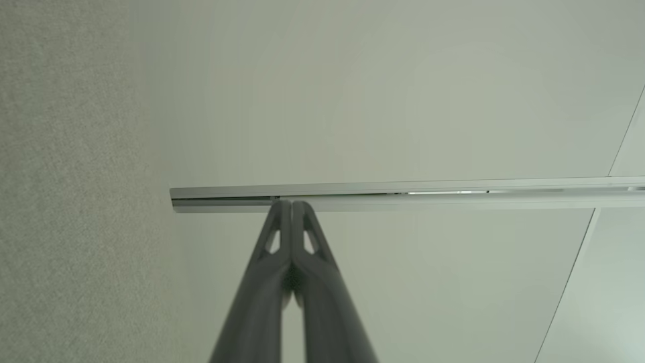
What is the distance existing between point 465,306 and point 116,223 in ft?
3.001

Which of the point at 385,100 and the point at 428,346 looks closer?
the point at 385,100

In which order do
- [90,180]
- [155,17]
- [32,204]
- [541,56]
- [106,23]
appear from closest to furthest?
[32,204], [90,180], [106,23], [155,17], [541,56]

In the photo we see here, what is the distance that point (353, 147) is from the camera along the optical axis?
2.313 feet

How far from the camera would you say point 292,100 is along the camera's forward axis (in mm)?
653

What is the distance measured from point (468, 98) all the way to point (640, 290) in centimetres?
77.6

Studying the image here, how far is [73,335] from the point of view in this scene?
205 millimetres

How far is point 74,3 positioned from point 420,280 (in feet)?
2.856

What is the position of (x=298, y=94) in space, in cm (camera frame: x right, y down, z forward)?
(-4.5, -17.3, 64.9)

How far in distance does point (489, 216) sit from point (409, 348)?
1.515 feet

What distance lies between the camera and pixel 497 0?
1.966 ft

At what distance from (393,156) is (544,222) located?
42.3cm

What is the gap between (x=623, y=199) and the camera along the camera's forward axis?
768 mm

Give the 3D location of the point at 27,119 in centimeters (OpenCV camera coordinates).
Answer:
(-17.2, -3.7, 17.9)

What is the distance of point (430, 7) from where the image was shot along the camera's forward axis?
598mm

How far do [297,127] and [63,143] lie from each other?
0.493 metres

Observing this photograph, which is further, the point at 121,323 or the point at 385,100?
the point at 385,100

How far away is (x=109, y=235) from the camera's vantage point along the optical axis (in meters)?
0.254

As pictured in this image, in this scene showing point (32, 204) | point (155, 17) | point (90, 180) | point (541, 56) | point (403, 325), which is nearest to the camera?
point (32, 204)

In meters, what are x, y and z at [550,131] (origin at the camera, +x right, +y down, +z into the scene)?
(0.478, -0.107, 0.710)

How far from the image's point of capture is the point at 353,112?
0.672 metres

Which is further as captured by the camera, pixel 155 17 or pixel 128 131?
pixel 155 17

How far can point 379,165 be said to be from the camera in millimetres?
727
